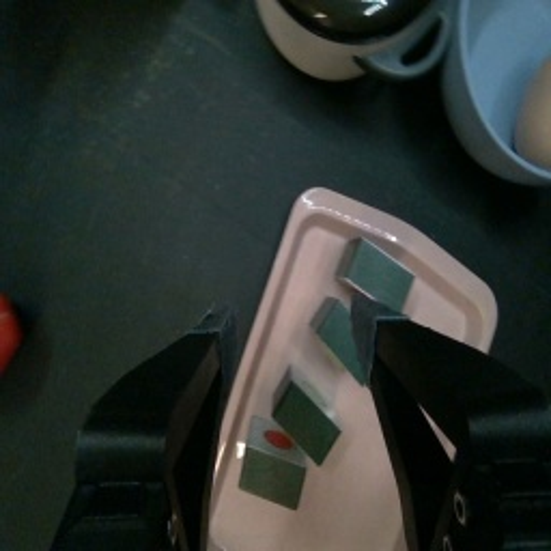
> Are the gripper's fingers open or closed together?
Open
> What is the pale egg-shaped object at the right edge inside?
It is inside the light blue bowl.
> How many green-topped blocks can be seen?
Four
> Between the spot at <321, 397> and the spot at <468, 366>, what's closest to the camera?
The spot at <468, 366>.
> Depth to the pink tray near <306, 237>, please. Measure in millimeters.
About 229 millimeters.
